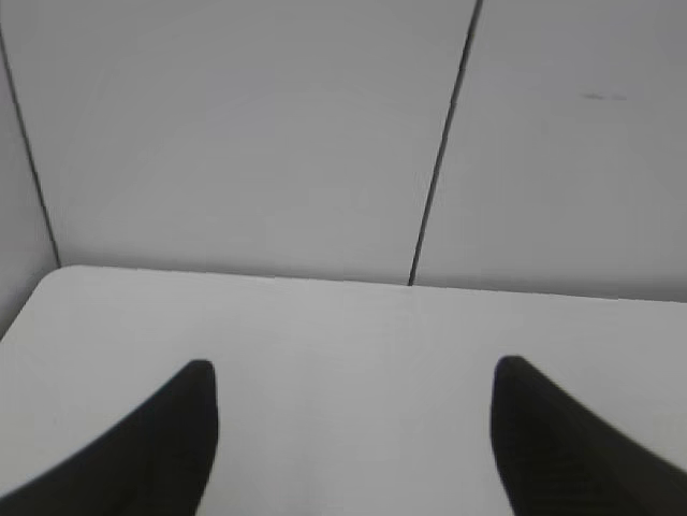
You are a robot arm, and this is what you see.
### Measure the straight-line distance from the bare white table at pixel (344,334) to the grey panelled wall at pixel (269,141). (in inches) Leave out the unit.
7.3

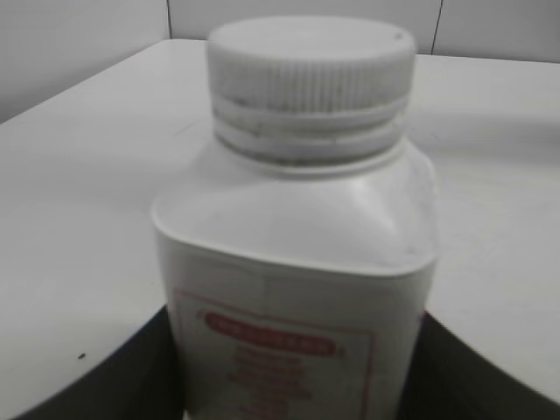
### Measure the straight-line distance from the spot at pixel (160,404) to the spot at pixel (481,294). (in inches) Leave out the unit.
7.4

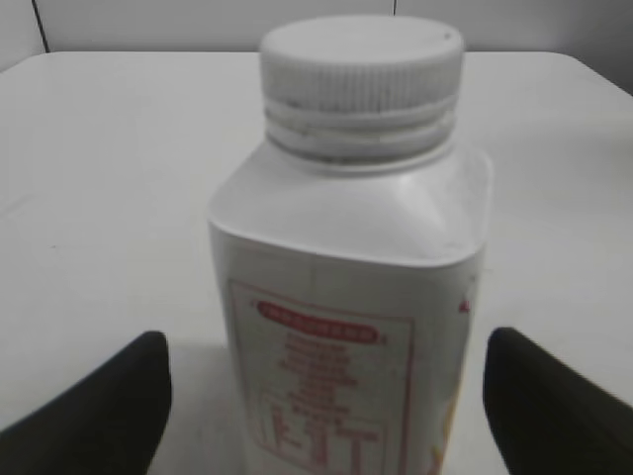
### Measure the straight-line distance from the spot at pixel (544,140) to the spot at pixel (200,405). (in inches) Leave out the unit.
11.7

